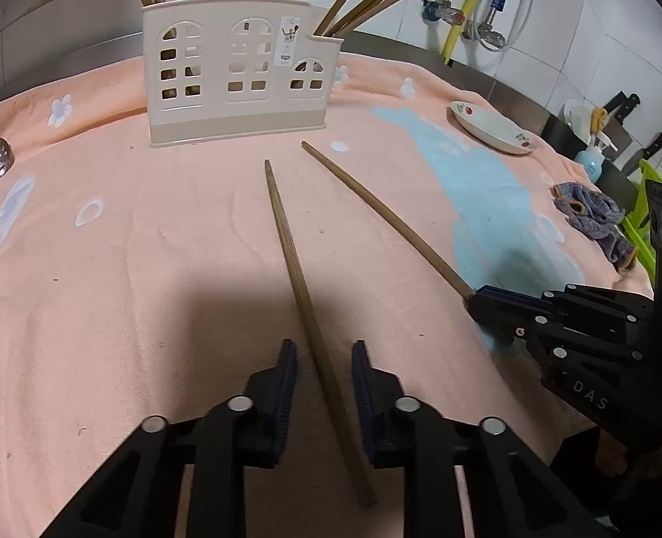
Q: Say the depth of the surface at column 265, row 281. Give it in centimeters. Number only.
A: 15.0
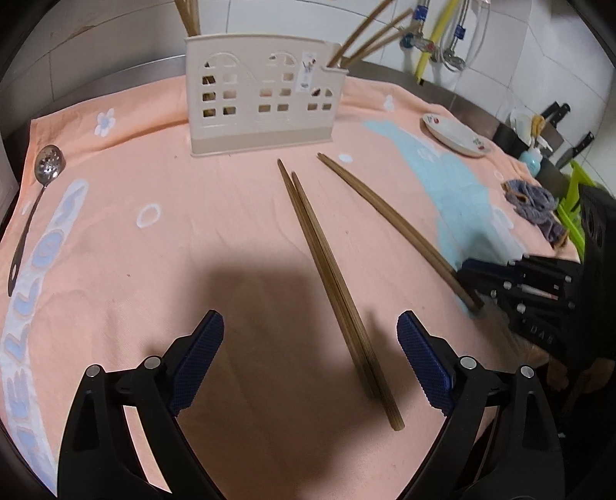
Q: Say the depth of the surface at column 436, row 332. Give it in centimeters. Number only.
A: 15.0
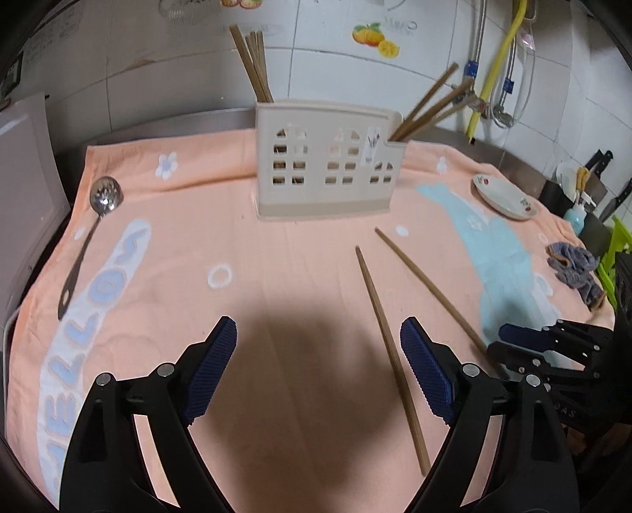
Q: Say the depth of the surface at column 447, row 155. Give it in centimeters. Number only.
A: 47.5
